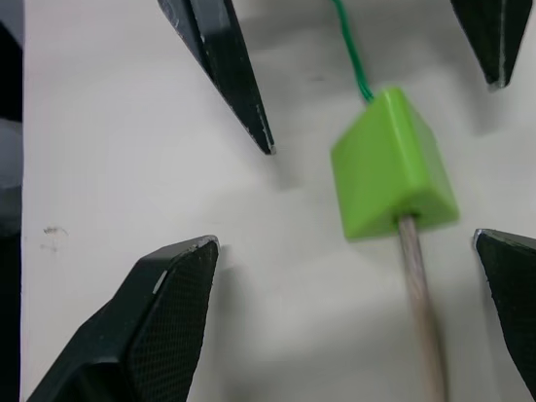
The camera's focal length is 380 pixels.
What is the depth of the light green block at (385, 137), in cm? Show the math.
Real span ~ 3.2 cm
Endpoints: (378, 95), (400, 215)
Span in pixels = sqrt((400 - 378)**2 + (215 - 95)**2) = 122 px
Depth = focal length * real span / span in pixels = 380 * 3.2 / 122 = 10.0 cm
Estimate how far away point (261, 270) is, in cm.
10.7
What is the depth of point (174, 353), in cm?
7.1
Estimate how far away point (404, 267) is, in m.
0.10
